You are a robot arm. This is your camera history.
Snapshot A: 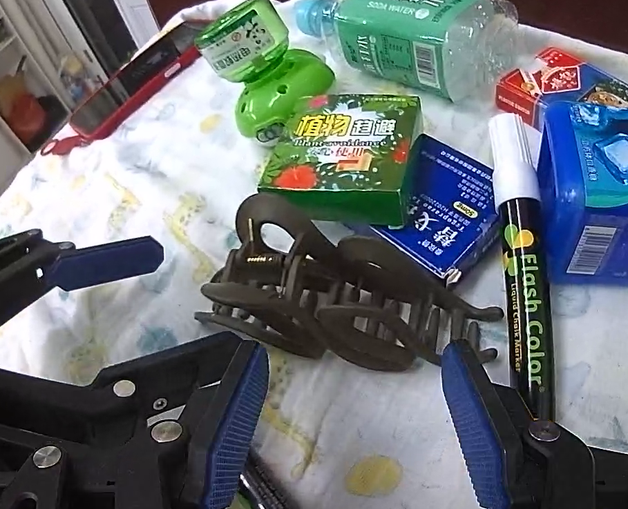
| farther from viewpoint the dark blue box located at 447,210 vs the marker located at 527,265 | the dark blue box |
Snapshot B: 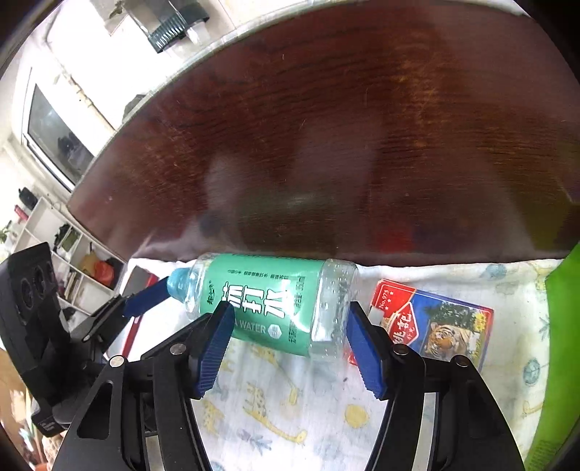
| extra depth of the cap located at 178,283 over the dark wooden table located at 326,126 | 9cm |
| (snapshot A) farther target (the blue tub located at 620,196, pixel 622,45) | pixel 622,45 |
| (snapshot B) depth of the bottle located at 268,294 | 12cm |
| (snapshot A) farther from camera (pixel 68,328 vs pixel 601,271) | pixel 68,328 |
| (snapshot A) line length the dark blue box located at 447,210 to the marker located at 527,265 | 4cm |
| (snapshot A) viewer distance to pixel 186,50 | 34cm |
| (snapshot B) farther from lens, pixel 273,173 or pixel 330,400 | pixel 330,400 |
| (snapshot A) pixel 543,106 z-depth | 18cm |
